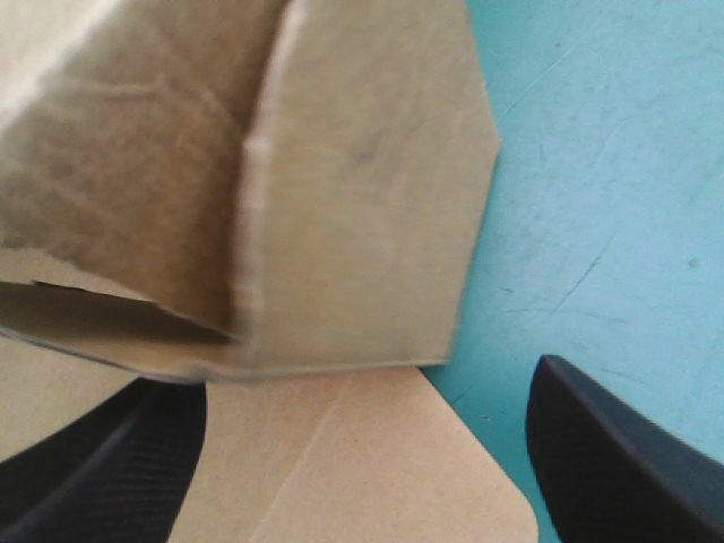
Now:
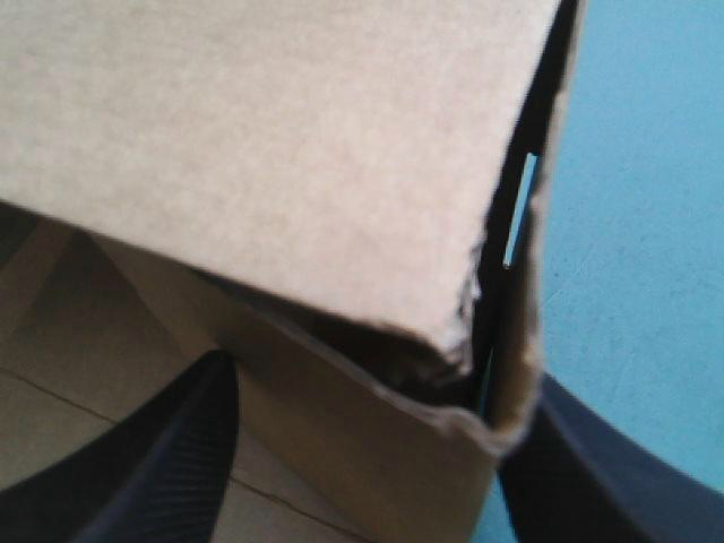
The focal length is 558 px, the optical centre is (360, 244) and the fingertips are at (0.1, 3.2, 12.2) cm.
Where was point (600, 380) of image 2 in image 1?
[584, 147]
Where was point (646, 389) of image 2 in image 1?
[630, 154]
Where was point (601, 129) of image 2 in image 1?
out of view
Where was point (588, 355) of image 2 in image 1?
[577, 124]
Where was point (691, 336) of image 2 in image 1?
[688, 102]
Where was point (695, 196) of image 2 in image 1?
out of view
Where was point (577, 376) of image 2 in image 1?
[562, 144]
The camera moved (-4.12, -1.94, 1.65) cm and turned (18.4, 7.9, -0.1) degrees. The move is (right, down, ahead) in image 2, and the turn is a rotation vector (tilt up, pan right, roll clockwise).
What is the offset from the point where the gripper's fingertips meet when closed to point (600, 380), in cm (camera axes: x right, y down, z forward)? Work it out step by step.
Match in image 1: (584, 147)
Lens distortion: small
Without the rotation = (584, 147) rotated by (-18.4, -7.9, 0.1) degrees = (498, 329)
Shift in x = 498 - 600 = -102 px
Pixels from centre = 498 - 360 = 138 px
Depth = (focal length * move right - pixels from centre * move ahead) / shift = (558 * (-4.12) - 138 * 1.65) / (-102) = (-2298.96 - 227.7) / (-102) = -2526.66 / (-102) = 24.8 cm
Right of the camera = (x - centre x) * depth / focal length = (600 - 360) * 24.8 / 558 = 10.7 cm
Down from the camera = (y - centre y) * depth / focal length = (380 - 244) * 24.8 / 558 = 6.0 cm
From the fingertips = (right, down, depth) - fingertips = (10.7, 6.0, 24.8) - (0.1, 3.2, 12.2) = (10.6, 2.8, 12.6) cm
Between the fingers? no
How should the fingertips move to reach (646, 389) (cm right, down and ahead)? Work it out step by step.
Match in image 1: (630, 154)
Lens distortion: small
Without the rotation = (630, 154) rotated by (-18.4, -7.9, 0.1) degrees = (540, 335)
Shift in x = 540 - 646 = -106 px
Pixels from centre = 540 - 360 = 180 px
Depth = (focal length * move right - pixels from centre * move ahead) / shift = (558 * (-4.12) - 180 * 1.65) / (-106) = (-2298.96 - 297) / (-106) = -2595.96 / (-106) = 24.5 cm
Right of the camera ≈ 12.4 cm
Down from the camera ≈ 6.3 cm
From the fingertips = (right, down, depth) - fingertips = (12.4, 6.3, 24.5) - (0.1, 3.2, 12.2) = (12.3, 3.1, 12.3) cm
Between the fingers? no
